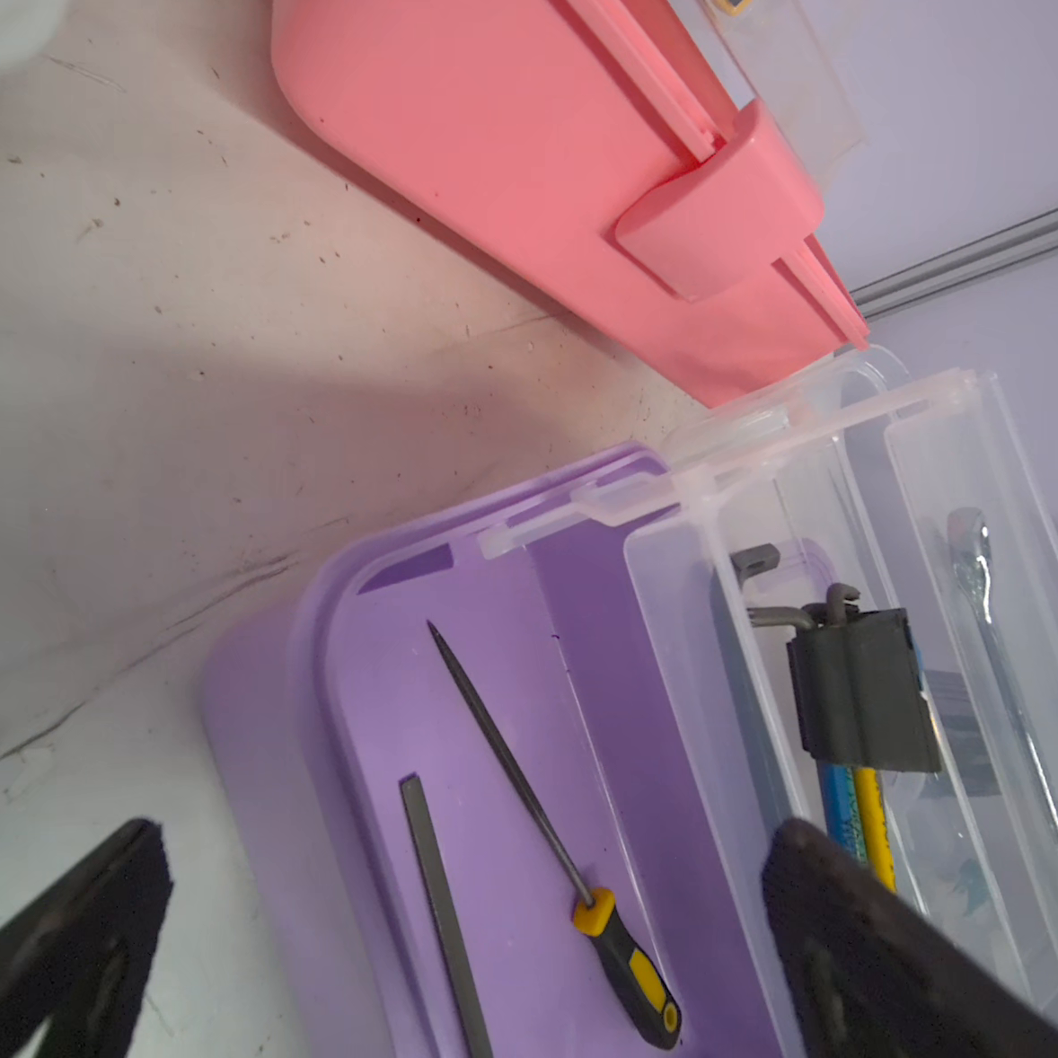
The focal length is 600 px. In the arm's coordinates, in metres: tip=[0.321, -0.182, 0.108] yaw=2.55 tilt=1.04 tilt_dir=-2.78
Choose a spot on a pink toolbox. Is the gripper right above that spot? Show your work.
Pink toolbox: pixel (532, 101)
Going straight down, the gripper lands at: (251, 807)
Error right in the image ≈ 0.031 m
Error up in the image ≈ 0.181 m
Image right, in the arm's axes = (cos(yaw), sin(yaw)) = (cos(2.55), sin(2.55)) = (-0.830, 0.558)
Image up, in the arm's axes = (-sin(yaw), cos(yaw)) = (-0.558, -0.830)
Move = error right · image right + error up · image up = 0.031 · (-0.830, 0.558) + 0.181 · (-0.558, -0.830) = (-0.127, -0.133) m
New position = tip + move = (0.321, -0.182) + (-0.127, -0.133) = (0.194, -0.315) m
Distance to move = √((-0.127)² + (-0.133)²) = 0.184 m
Lined up (within 0.02 m)? 0.184 ≥ 0.02, so no
